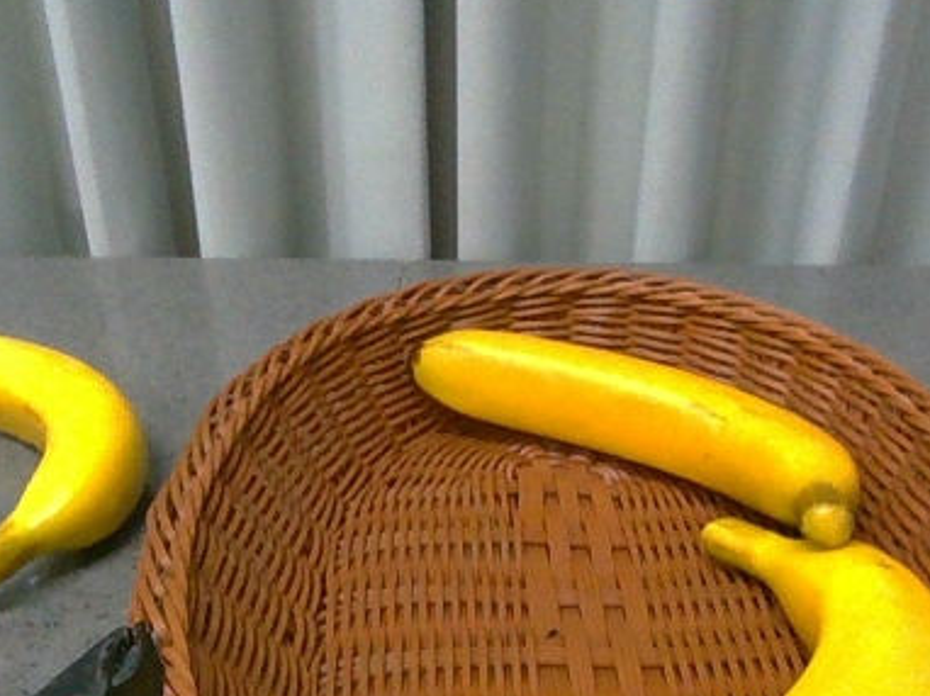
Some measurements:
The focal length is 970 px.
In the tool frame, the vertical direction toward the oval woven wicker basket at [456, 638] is down.
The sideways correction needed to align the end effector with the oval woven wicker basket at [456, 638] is 0.5 cm to the left.
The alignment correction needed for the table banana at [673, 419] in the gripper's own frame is 7.7 cm to the right and 11.1 cm down.
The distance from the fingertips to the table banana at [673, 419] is 27.7 cm.
